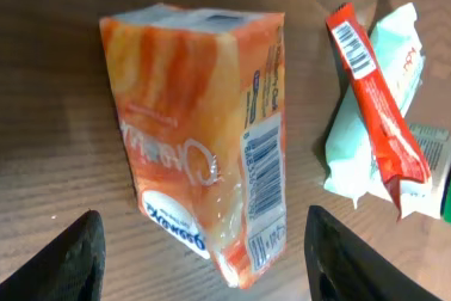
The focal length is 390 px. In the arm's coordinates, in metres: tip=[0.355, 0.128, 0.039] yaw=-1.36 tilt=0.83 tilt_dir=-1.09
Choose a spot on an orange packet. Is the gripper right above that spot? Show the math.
Orange packet: pixel (195, 60)
Spot straight below the gripper: (92, 183)
Offset right in the image ~ 0.003 m
Offset up in the image ~ 0.044 m
Image right, in the arm's axes = (cos(yaw), sin(yaw)) = (cos(-1.36), sin(-1.36)) = (0.209, -0.978)
Image up, in the arm's axes = (-sin(yaw), cos(yaw)) = (0.978, 0.209)
Move = offset right * image right + offset up * image up = 0.003 * (0.209, -0.978) + 0.044 * (0.978, 0.209) = (0.044, 0.006) m
New position = tip + move = (0.355, 0.128) + (0.044, 0.006) = (0.399, 0.134) m
Length of the move = sqrt(0.044**2 + 0.006**2) = 0.044 m
Lined up (within 0.02 m)? 0.044 >= 0.02, so no
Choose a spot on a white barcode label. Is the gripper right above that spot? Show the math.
White barcode label: pixel (353, 50)
Spot straight below the gripper: (92, 183)
Offset right in the image ~ 0.164 m
Offset up in the image ~ 0.034 m
Image right, in the arm's axes = (cos(yaw), sin(yaw)) = (cos(-1.36), sin(-1.36)) = (0.209, -0.978)
Image up, in the arm's axes = (-sin(yaw), cos(yaw)) = (0.978, 0.209)
Move = offset right * image right + offset up * image up = 0.164 * (0.209, -0.978) + 0.034 * (0.978, 0.209) = (0.068, -0.153) m
New position = tip + move = (0.355, 0.128) + (0.068, -0.153) = (0.423, -0.025) m
Length of the move = sqrt(0.068**2 + (-0.153)**2) = 0.167 m
Lined up (within 0.02 m)? 0.167 >= 0.02, so no
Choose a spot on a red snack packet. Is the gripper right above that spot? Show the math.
Red snack packet: pixel (405, 169)
Spot straight below the gripper: (92, 183)
Offset right in the image ~ 0.197 m
Offset up in the image ~ -0.042 m, after correcting for the viewing angle (in raw pixels, the point is above the landing spot)
Image right, in the arm's axes = (cos(yaw), sin(yaw)) = (cos(-1.36), sin(-1.36)) = (0.209, -0.978)
Image up, in the arm's axes = (-sin(yaw), cos(yaw)) = (0.978, 0.209)
Move = offset right * image right + offset up * image up = 0.197 * (0.209, -0.978) + (-0.042) * (0.978, 0.209) = (0.000, -0.201) m
New position = tip + move = (0.355, 0.128) + (0.000, -0.201) = (0.355, -0.073) m
Length of the move = sqrt(0.000**2 + (-0.201)**2) = 0.201 m
Lined up (within 0.02 m)? 0.201 >= 0.02, so no
